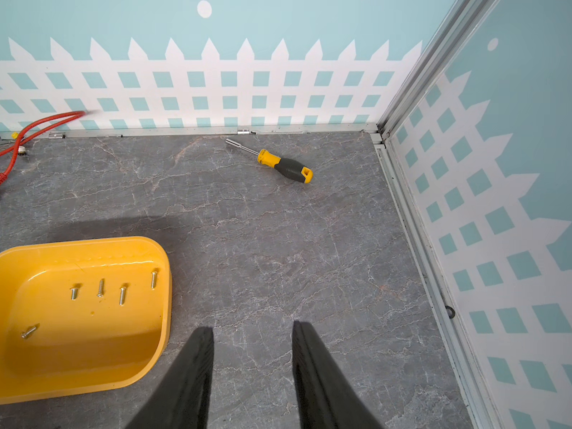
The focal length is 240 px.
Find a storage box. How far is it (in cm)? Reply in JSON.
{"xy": [82, 256], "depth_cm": 36.0}
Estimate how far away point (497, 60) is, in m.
0.346
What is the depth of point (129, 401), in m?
0.311
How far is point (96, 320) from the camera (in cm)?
34.6
